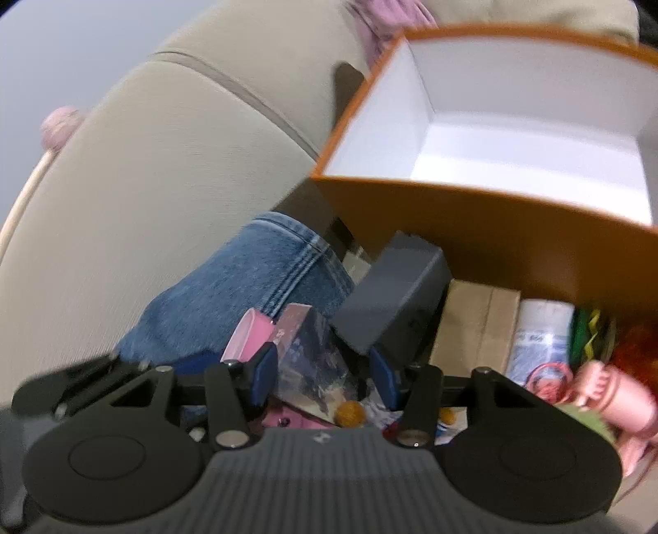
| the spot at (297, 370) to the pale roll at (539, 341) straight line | 14.8 centimetres. |
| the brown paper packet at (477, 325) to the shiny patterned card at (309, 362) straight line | 9.8 centimetres. |
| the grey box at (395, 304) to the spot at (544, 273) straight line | 8.7 centimetres. |
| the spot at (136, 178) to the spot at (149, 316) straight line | 15.3 centimetres. |
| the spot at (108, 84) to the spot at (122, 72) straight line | 3.0 centimetres. |
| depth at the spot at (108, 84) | 33.3 centimetres. |
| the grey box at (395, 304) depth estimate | 16.3 centimetres. |
